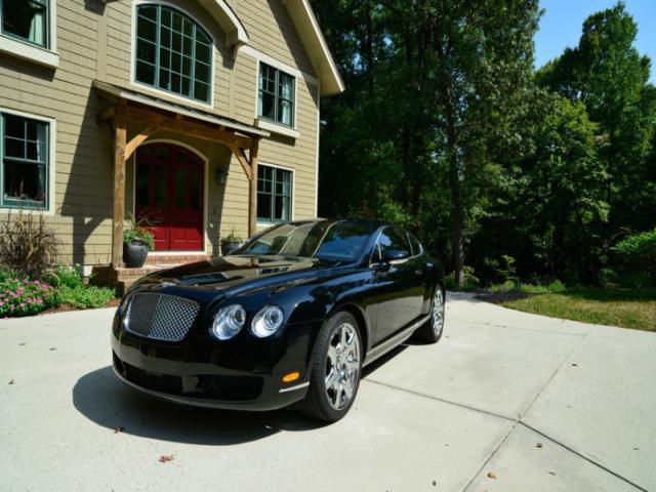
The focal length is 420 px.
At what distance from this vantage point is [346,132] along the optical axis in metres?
17.4

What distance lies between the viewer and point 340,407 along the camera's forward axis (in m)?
3.03

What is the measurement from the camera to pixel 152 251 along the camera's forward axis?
363 inches

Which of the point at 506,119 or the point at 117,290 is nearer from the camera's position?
the point at 117,290

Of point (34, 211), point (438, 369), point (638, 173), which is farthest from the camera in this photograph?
point (638, 173)

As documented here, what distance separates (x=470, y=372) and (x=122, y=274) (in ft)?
19.9

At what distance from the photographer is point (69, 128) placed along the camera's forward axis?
7.82 m

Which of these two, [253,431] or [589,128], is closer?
[253,431]

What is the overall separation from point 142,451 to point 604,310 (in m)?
7.95

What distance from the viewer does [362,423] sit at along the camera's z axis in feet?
9.77

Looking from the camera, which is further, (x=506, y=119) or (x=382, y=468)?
(x=506, y=119)

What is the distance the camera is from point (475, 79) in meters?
11.7

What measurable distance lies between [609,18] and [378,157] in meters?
16.4

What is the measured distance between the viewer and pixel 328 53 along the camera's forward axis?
42.8 feet

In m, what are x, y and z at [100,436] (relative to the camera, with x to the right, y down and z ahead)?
(-1.44, 1.21, 2.69)

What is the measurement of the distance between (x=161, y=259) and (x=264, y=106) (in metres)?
5.41

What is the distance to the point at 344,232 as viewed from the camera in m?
4.18

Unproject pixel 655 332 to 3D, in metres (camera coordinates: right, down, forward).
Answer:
(4.84, 1.28, 6.25)

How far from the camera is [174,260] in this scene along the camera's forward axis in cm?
916

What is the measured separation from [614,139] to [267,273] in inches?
829

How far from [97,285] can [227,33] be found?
6.88 m

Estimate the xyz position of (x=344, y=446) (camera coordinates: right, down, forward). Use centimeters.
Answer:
(11, 126, 266)

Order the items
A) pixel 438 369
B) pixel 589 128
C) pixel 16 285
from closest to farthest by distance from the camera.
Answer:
1. pixel 438 369
2. pixel 16 285
3. pixel 589 128
